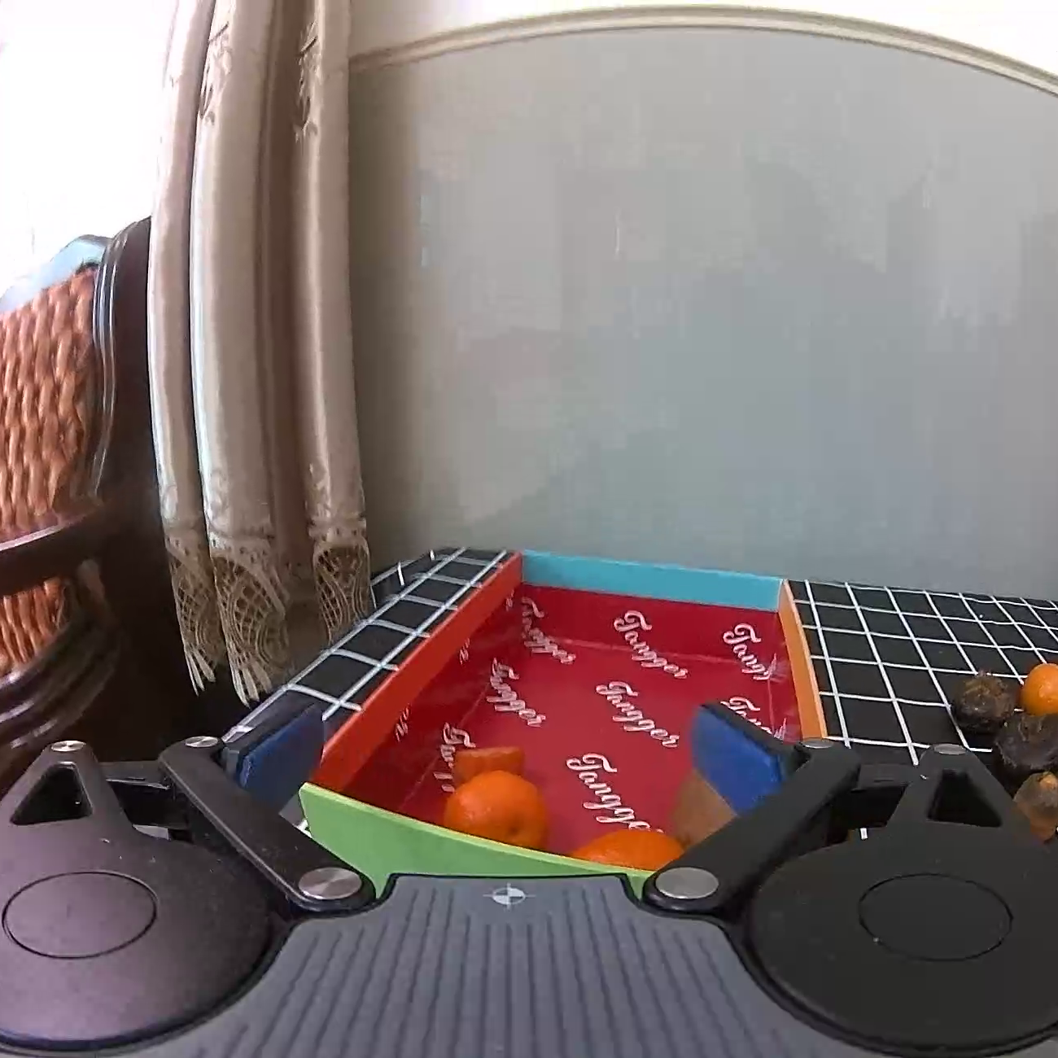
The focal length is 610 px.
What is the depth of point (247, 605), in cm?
53.7
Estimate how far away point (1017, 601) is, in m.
0.426
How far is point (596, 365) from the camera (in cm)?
54.0
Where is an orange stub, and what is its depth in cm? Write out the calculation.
Location: (502, 754)
Edges: (452, 768), (524, 755)
Apparent size = √((524 - 452)² + (768 - 755)²) = 73 px
True size ≈ 3.1 cm
Depth = focal length × true size / apparent size = 610 × 3.1 / 73 = 25.9 cm
